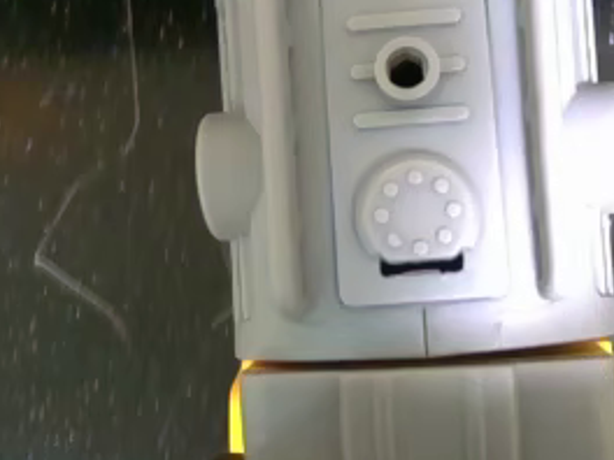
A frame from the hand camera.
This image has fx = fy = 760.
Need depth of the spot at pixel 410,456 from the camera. Somewhere near 7.6 cm.
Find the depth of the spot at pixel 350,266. Its depth is about 7.6 cm.
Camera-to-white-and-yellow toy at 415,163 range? It's about 7.5 cm away.
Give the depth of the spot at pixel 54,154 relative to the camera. Depth: 15.9 cm.
